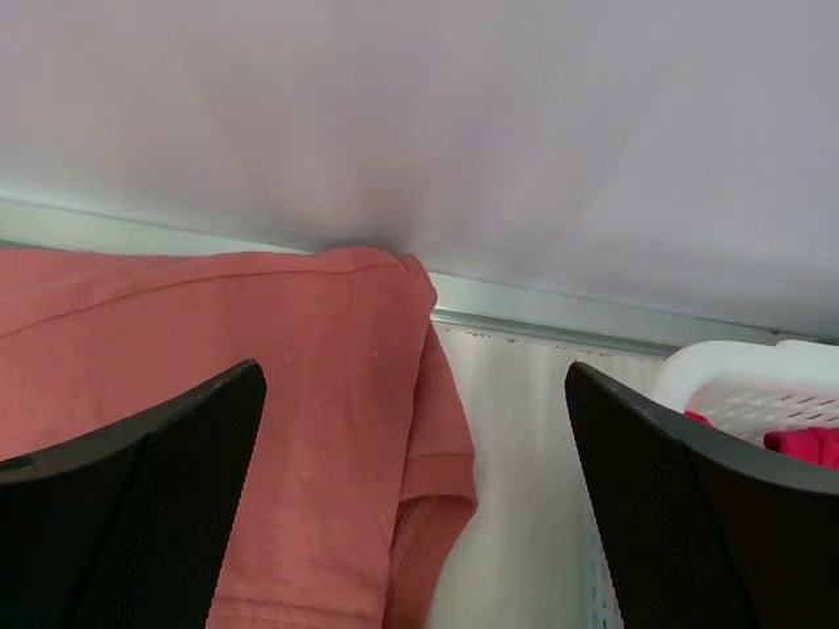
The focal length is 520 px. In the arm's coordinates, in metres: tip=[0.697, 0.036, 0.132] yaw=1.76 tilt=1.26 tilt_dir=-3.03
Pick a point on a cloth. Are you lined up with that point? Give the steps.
Cloth: pixel (357, 505)
Where the gripper would land if lowered straight down: (364, 429)
Offset right in the picture ~ -0.001 m
Offset up in the picture ~ -0.034 m
Picture right, in the arm's axes = (cos(yaw), sin(yaw)) = (cos(1.76), sin(1.76)) = (-0.188, 0.982)
Picture up, in the arm's axes = (-sin(yaw), cos(yaw)) = (-0.982, -0.188)
Move = offset right * picture right + offset up * picture up = -0.001 * (-0.188, 0.982) + (-0.034) * (-0.982, -0.188) = (0.034, 0.005) m
New position = tip + move = (0.697, 0.036) + (0.034, 0.005) = (0.731, 0.041) m
Distance to move = sqrt(0.034**2 + 0.005**2) = 0.034 m
Lined up (within 0.02 m)? 0.034 >= 0.02, so no
